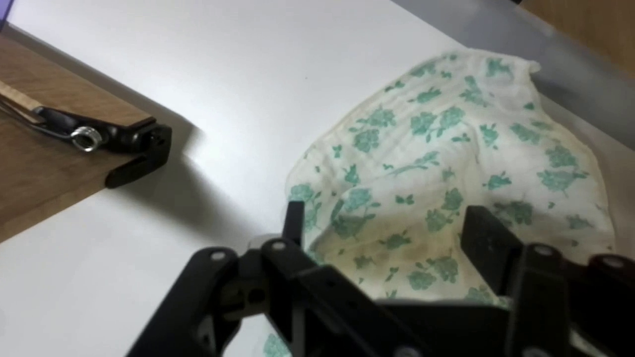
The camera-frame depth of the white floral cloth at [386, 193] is 169 mm.
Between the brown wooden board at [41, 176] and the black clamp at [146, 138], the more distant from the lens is the black clamp.
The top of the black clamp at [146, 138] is 47 mm above the table.
